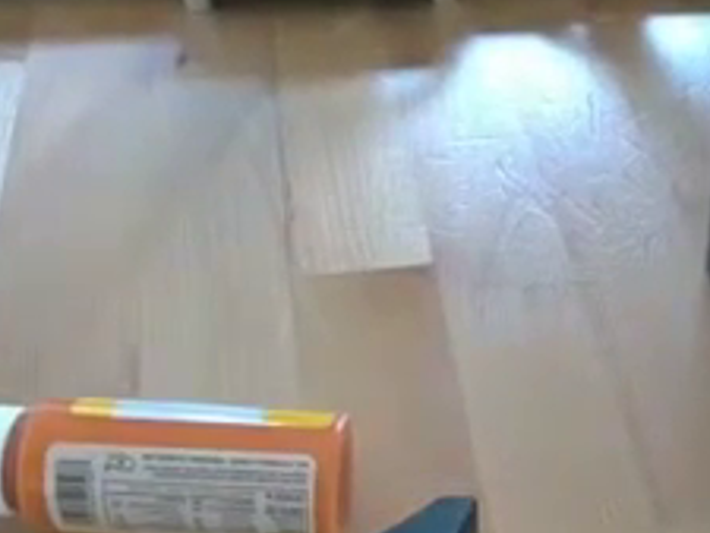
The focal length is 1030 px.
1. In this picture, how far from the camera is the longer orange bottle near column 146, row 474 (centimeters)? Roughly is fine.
About 26 centimeters
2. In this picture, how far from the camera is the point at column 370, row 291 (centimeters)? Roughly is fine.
About 35 centimeters
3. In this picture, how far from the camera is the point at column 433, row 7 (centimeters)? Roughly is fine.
About 48 centimeters
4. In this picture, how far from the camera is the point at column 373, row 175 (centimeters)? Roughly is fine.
About 39 centimeters
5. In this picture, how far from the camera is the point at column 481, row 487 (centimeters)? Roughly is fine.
About 29 centimeters
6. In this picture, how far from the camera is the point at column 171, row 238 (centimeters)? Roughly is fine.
About 37 centimeters
